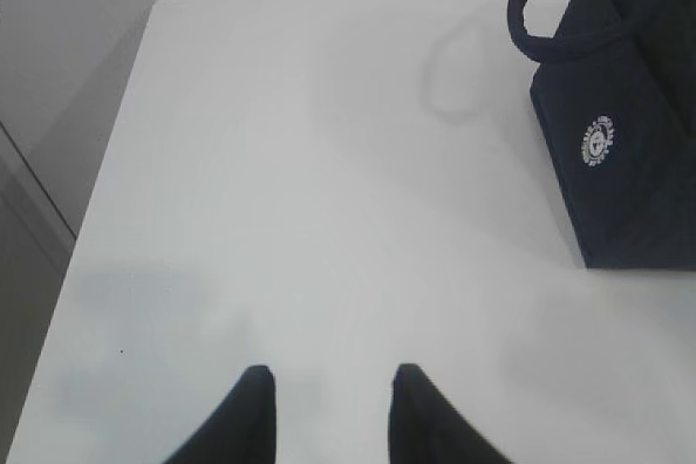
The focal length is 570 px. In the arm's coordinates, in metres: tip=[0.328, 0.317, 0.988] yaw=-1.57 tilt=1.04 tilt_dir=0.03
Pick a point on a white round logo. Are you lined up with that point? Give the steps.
White round logo: at (596, 140)
Where the gripper would land, going straight down: below the picture
Error right in the picture ≈ 0.157 m
Error up in the picture ≈ 0.230 m
Picture right, in the arm's axes = (cos(yaw), sin(yaw)) = (cos(-1.57), sin(-1.57)) = (0.001, -1.000)
Picture up, in the arm's axes = (-sin(yaw), cos(yaw)) = (1.000, 0.001)
Move = error right × picture right + error up × picture up = 0.157 × (0.001, -1.000) + 0.230 × (1.000, 0.001) = (0.230, -0.157) m
New position = tip + move = (0.328, 0.317) + (0.230, -0.157) = (0.558, 0.160) m
Distance to move = √(0.230² + (-0.157)²) = 0.278 m
Lined up (within 0.02 m)? 0.278 ≥ 0.02, so no
